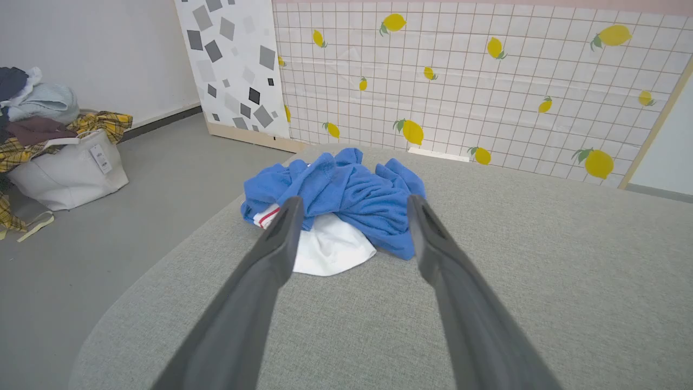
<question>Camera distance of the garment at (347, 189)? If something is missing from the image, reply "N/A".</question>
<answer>11.8 in</answer>
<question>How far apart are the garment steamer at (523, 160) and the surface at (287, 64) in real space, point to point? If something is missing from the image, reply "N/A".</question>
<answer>N/A</answer>
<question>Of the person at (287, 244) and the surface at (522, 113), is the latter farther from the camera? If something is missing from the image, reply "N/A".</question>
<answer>N/A</answer>
